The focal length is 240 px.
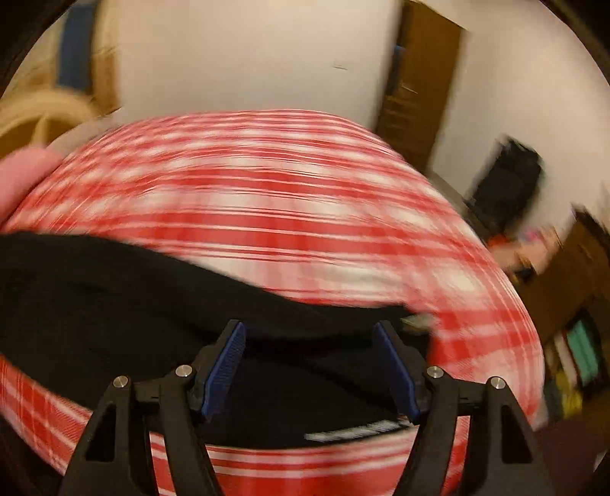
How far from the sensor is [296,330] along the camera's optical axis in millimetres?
210

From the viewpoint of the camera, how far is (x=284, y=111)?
1184 mm

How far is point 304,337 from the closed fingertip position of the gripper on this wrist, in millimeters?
82

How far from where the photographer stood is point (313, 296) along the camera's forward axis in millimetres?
252

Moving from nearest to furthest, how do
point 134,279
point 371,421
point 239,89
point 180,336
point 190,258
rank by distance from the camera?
point 371,421 < point 180,336 < point 134,279 < point 190,258 < point 239,89

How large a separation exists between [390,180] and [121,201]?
628 mm

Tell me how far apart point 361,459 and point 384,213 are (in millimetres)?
383

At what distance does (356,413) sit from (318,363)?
5.8 centimetres

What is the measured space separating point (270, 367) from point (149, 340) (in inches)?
4.80

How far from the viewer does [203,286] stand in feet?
0.759

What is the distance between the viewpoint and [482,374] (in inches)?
7.66

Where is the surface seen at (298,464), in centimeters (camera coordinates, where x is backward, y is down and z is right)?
(-13.7, 16.3, -0.7)

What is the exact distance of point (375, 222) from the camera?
379 mm

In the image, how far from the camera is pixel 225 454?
5.22 inches

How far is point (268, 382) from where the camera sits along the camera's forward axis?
0.179 metres

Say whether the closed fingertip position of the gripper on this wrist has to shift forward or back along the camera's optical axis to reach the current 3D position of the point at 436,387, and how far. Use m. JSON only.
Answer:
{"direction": "back", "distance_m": 0.067}

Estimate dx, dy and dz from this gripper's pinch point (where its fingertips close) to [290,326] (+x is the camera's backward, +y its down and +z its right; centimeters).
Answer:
(-8.4, 2.3, -1.7)

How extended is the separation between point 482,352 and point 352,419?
7.31 inches

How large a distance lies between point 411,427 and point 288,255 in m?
0.241

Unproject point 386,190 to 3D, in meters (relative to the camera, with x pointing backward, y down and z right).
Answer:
(-0.491, -0.163, 0.178)

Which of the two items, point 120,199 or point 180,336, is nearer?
point 180,336

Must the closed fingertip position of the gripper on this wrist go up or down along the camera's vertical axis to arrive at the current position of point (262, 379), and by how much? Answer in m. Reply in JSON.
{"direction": "down", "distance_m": 0.064}

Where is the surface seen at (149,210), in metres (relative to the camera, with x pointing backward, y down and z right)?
(-0.332, -0.090, -0.274)

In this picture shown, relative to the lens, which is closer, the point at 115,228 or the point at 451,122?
the point at 115,228

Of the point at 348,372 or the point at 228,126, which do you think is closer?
the point at 348,372

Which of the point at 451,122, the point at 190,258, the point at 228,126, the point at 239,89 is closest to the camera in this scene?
the point at 190,258

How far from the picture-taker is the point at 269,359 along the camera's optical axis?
0.634 feet
